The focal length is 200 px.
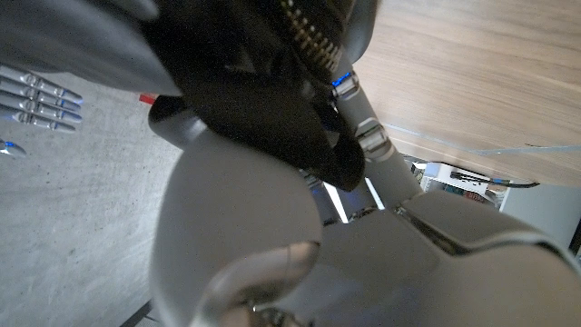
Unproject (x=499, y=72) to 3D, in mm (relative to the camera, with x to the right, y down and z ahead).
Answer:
(166, -74, 161)

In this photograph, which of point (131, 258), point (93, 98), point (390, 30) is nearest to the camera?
point (390, 30)

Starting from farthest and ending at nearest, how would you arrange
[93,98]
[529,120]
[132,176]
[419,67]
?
[132,176], [93,98], [529,120], [419,67]

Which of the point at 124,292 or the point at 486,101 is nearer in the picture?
the point at 486,101

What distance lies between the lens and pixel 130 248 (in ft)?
4.390

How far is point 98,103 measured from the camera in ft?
2.955

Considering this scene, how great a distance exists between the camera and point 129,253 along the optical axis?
52.94 inches

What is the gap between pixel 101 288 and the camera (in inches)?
47.29

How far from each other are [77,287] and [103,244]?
0.207 meters

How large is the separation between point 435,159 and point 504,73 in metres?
0.488

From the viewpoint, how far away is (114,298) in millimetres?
1327

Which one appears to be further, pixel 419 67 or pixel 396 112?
pixel 396 112

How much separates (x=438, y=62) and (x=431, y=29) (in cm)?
4.1

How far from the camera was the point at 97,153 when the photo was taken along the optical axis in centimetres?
95.7

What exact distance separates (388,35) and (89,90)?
1183mm

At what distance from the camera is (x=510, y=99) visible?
0.625 feet

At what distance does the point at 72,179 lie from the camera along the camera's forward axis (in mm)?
884

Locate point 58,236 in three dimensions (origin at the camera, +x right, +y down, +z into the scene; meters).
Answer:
(-1.040, 0.258, 0.899)

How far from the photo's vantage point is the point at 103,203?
1.056 metres

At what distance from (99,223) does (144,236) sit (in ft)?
1.339

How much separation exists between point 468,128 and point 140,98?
1.350m

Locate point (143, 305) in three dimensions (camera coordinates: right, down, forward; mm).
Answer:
(-1207, 992, 1644)
